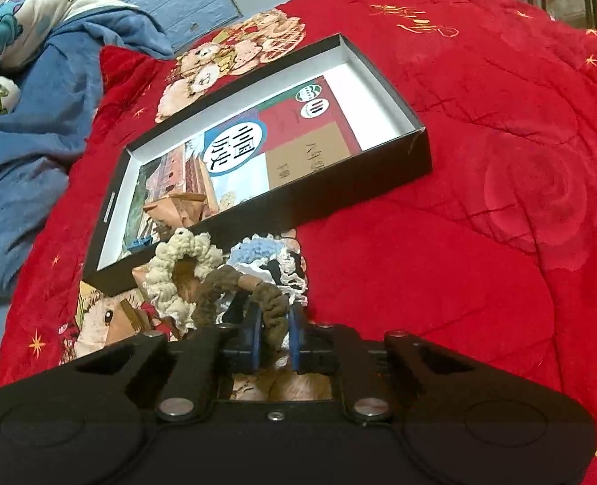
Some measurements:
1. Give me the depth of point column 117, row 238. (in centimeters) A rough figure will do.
34 cm.
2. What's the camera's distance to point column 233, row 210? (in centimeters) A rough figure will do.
23 cm.
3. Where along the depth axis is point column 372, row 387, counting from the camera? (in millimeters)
64 mm.
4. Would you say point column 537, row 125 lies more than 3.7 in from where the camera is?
Yes.
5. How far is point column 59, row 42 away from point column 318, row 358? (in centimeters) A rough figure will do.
88 cm.
